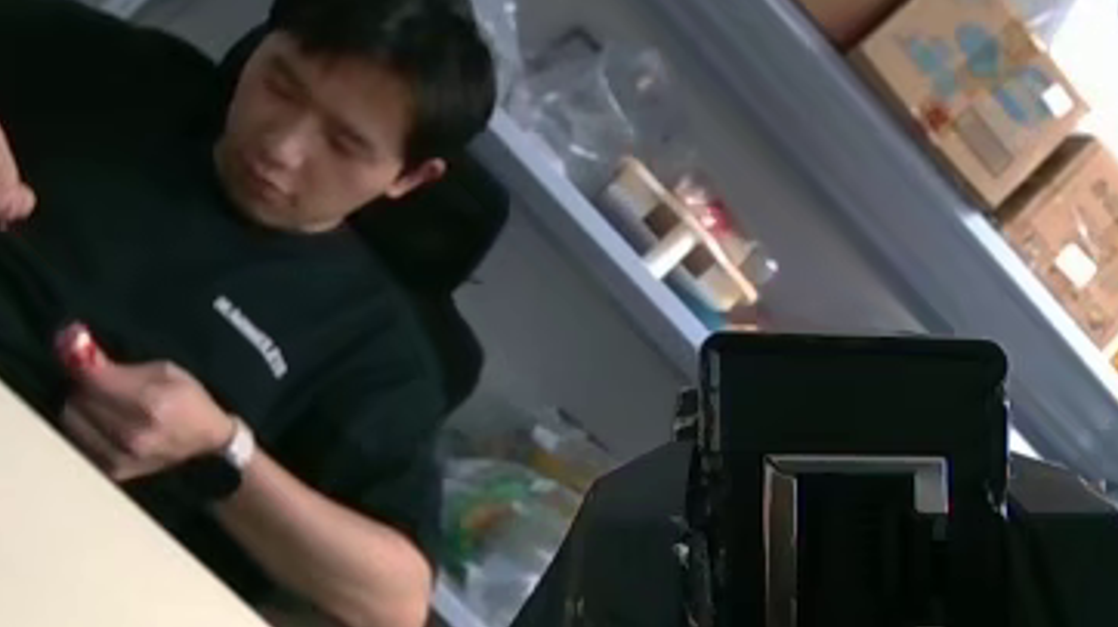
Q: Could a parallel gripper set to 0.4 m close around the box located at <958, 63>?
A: Yes
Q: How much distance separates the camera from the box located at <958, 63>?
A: 154 cm, roughly.
